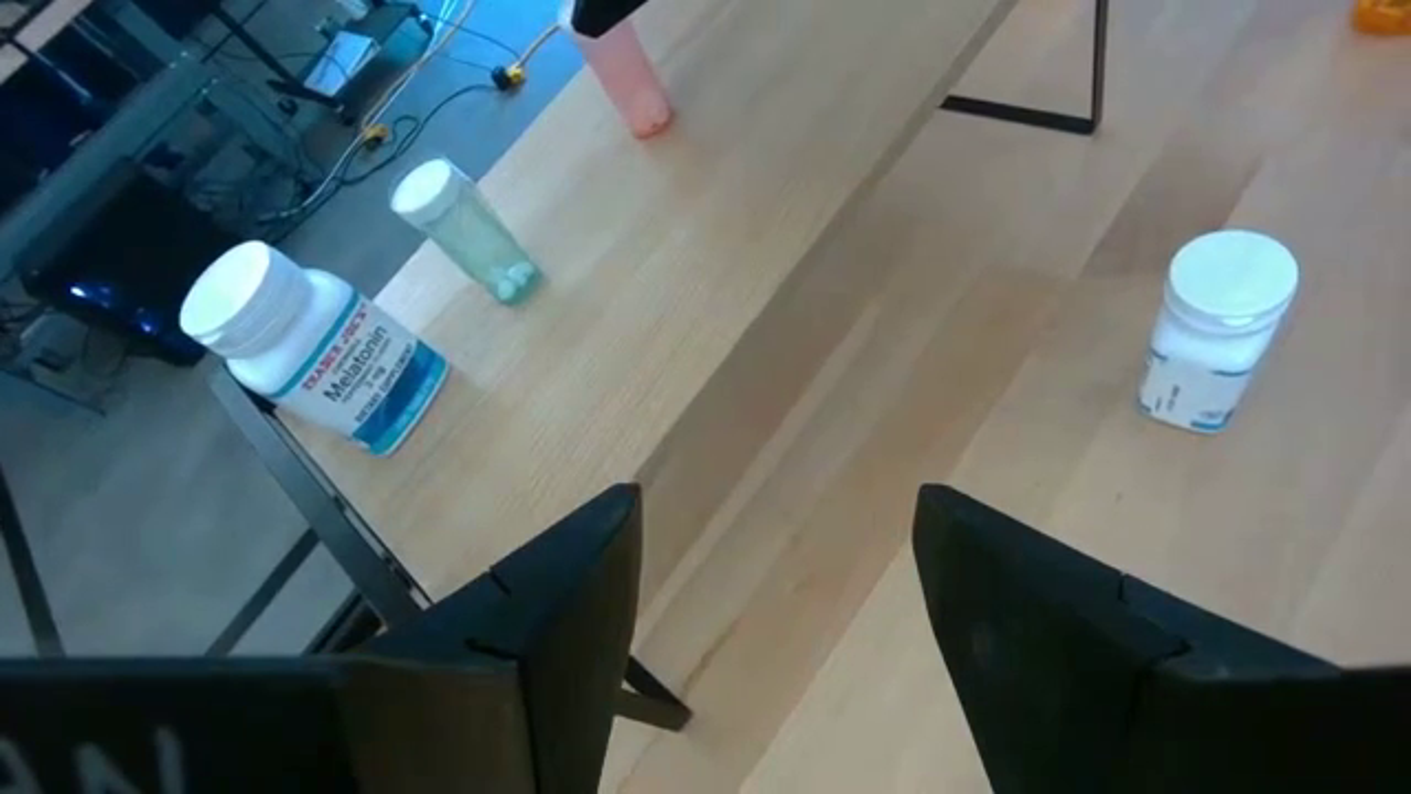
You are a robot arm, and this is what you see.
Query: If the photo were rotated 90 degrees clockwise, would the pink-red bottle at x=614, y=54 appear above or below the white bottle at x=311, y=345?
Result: Below.
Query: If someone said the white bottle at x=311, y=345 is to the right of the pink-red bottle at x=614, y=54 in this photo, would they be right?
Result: No.
